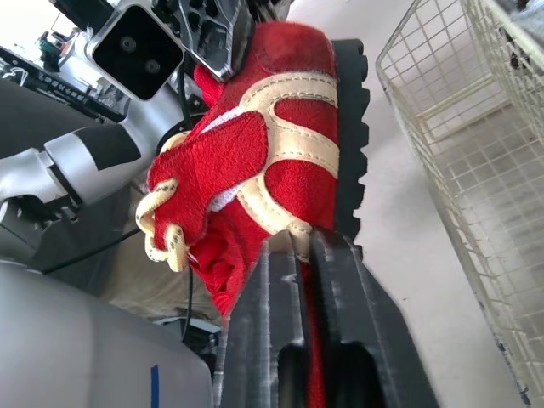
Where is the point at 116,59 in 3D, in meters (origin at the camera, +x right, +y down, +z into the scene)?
(-0.092, -0.086, 0.192)

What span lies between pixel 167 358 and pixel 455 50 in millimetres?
389

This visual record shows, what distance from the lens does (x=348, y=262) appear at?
75mm

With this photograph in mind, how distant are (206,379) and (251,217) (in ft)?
0.879

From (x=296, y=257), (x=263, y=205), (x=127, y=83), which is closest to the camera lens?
(x=296, y=257)

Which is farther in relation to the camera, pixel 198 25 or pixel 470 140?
pixel 470 140

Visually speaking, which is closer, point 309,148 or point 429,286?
point 309,148

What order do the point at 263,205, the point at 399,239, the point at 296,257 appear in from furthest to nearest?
the point at 399,239, the point at 263,205, the point at 296,257

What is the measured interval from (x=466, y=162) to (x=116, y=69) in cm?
26.5

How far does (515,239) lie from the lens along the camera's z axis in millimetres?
225

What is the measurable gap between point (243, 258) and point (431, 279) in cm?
19.3

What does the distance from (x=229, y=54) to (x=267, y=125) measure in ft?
0.099

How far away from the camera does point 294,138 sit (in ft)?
0.368

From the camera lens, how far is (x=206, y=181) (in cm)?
11.5

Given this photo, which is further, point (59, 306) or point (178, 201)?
point (59, 306)

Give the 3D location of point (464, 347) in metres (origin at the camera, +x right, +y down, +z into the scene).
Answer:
(0.129, 0.095, 0.220)

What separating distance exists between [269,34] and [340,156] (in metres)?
0.054

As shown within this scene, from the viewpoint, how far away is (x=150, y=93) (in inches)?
8.25

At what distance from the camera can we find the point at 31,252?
0.296 meters

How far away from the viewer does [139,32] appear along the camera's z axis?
189 millimetres

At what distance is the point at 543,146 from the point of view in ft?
0.763

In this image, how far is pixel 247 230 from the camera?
0.367 ft

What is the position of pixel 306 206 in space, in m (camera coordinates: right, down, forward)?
(0.011, 0.000, 0.105)
